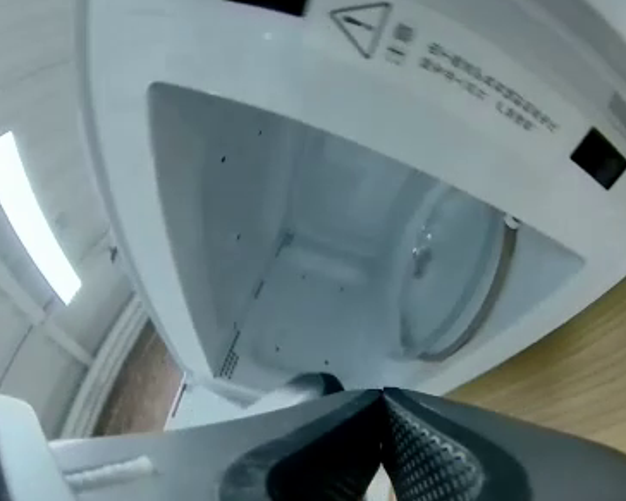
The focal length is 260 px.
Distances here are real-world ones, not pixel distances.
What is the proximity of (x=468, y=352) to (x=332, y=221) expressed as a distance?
0.955 feet

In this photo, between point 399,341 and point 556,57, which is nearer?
point 556,57

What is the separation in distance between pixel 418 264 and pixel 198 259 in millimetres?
222

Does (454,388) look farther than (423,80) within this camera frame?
Yes

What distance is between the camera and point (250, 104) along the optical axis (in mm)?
69

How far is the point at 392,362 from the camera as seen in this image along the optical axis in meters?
0.250

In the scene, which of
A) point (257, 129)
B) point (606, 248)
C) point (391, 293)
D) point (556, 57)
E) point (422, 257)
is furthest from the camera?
point (391, 293)

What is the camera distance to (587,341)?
8.7cm

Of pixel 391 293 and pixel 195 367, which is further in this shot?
pixel 391 293

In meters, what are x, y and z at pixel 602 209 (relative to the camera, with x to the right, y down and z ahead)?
(0.097, -0.017, 0.054)

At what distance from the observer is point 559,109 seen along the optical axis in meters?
0.044

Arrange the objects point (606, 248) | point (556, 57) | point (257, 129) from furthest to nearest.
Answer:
point (257, 129) → point (606, 248) → point (556, 57)

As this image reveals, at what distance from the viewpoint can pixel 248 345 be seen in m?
0.305

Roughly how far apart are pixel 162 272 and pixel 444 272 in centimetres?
22.2

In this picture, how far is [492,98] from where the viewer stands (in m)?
0.050

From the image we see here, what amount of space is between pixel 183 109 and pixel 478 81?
0.098m

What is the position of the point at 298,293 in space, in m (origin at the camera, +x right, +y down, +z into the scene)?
(-0.022, 0.063, 0.385)

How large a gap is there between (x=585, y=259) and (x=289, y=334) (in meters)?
0.319

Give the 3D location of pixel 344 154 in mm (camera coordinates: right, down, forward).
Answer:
(36, -121, 317)

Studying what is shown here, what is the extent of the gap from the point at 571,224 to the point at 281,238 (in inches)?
14.98

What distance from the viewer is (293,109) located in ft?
0.220

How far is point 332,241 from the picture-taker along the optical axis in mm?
426

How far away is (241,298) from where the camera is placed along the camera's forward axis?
0.321 m
